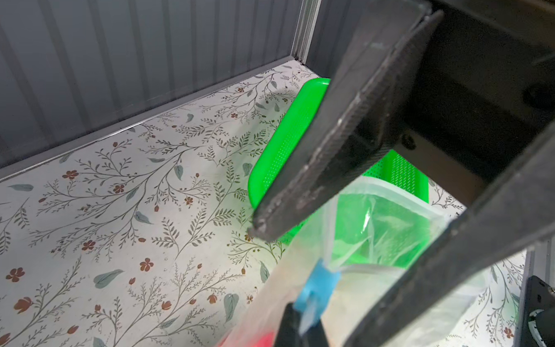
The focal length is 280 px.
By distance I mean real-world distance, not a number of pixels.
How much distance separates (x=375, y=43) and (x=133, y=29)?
0.53 meters

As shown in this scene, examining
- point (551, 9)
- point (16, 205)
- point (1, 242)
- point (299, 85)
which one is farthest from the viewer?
point (299, 85)

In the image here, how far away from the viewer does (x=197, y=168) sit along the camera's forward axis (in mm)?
513

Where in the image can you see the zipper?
(319, 287)

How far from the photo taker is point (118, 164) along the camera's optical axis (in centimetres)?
49.0

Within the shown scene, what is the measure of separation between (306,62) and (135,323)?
76.8cm

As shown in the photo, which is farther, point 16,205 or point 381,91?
point 16,205

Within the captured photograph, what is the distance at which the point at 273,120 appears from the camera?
2.068 ft

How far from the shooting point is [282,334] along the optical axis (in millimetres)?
79

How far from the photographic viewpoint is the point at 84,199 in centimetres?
44.3

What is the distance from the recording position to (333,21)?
75.0 cm

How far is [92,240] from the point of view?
0.41 meters

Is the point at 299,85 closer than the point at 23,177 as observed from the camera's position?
No

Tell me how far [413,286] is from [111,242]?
17.34 inches

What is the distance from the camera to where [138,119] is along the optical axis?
0.56m

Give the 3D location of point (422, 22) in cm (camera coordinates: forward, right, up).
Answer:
(7.3, 4.1, 4.0)

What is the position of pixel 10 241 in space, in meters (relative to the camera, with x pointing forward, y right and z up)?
(0.393, -0.341, -0.080)

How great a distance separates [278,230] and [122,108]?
57.6 centimetres
